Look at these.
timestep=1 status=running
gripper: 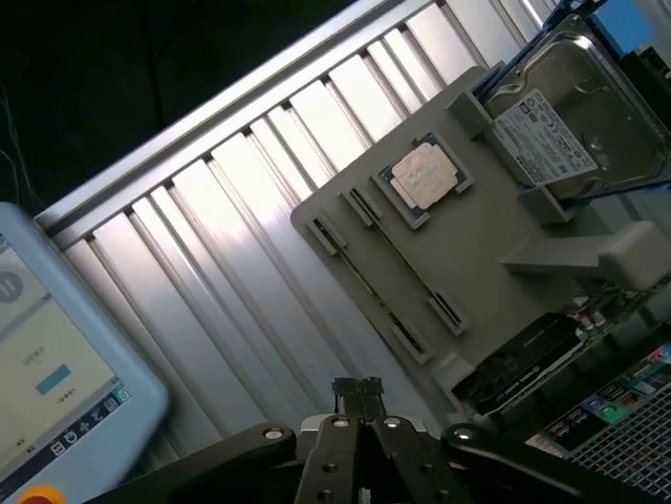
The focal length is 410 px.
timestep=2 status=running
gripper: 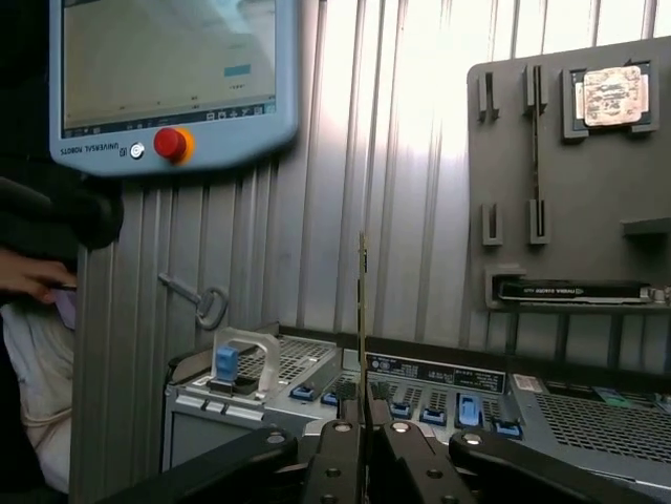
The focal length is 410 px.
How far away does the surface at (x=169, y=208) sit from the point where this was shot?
Roughly 17.9 inches.
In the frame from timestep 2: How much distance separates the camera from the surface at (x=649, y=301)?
The surface at (x=649, y=301) sits about 10.4 inches away.
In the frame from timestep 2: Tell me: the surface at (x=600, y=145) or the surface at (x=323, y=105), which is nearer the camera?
I'd say the surface at (x=600, y=145).
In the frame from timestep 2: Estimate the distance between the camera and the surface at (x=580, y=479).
The camera is 3.3 inches from the surface at (x=580, y=479).
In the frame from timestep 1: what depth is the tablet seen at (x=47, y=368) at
Roughly 12.2 inches from the viewpoint.
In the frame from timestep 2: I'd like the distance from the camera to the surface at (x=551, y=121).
Close to 13.4 inches.
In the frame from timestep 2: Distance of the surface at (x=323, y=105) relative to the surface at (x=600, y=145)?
Approximately 9.6 inches.
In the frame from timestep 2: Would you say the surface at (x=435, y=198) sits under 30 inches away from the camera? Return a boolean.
True
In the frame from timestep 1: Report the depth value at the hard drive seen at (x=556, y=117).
About 9.8 inches.
